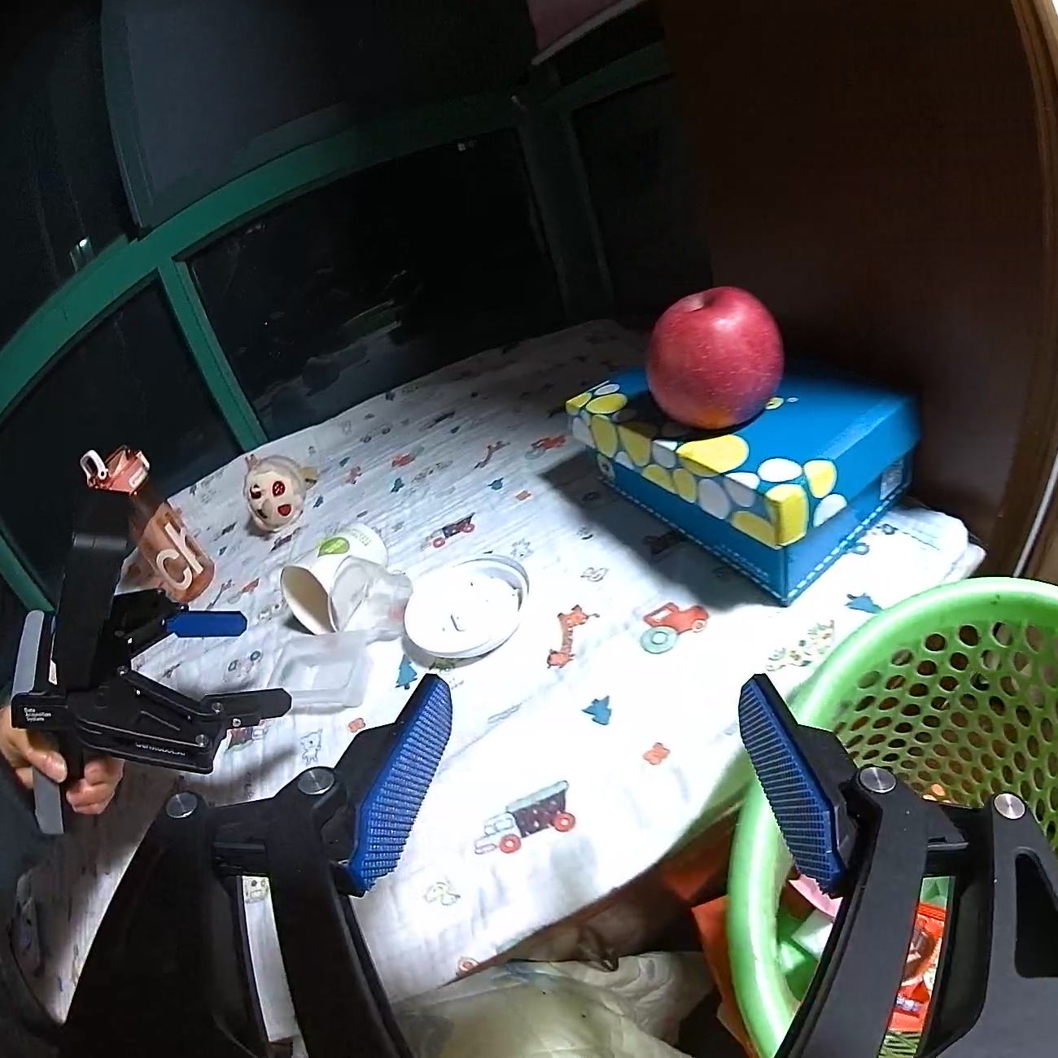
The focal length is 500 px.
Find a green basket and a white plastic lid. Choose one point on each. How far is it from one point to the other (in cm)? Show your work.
Green basket: at (992, 684), depth ≈ 22.0 cm
White plastic lid: at (463, 608), depth ≈ 35.6 cm
Difference across the image ≈ 33.4 cm
Depth difference = 35.6 - 22.0 = 13.6 cm
Distance = √(difference across the image² + depth difference²) = √(33.4² + 13.6²) = 36.1 cm
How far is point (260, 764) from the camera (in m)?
0.289
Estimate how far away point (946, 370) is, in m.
0.246
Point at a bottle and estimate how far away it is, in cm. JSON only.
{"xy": [183, 567], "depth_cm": 46.8}
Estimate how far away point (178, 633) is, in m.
0.241
